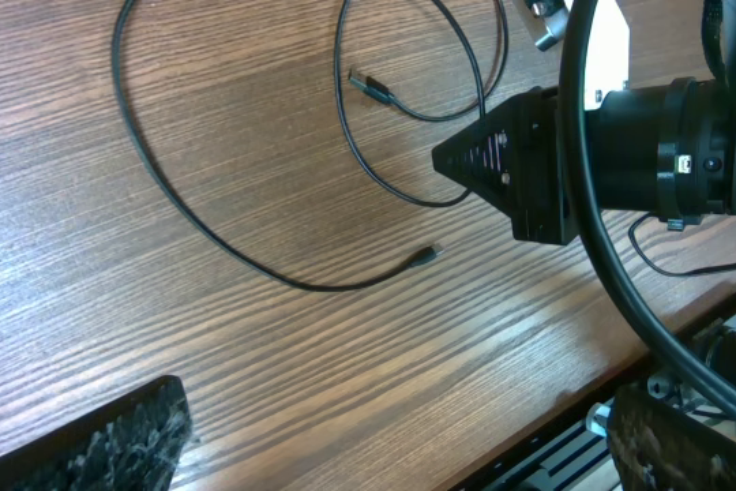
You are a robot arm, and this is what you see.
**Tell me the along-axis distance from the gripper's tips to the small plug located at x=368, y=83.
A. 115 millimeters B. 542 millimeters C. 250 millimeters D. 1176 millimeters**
C. 250 millimeters

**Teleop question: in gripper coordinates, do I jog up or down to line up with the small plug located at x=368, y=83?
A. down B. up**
B. up

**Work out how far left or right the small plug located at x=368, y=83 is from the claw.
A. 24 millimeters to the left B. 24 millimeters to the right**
A. 24 millimeters to the left

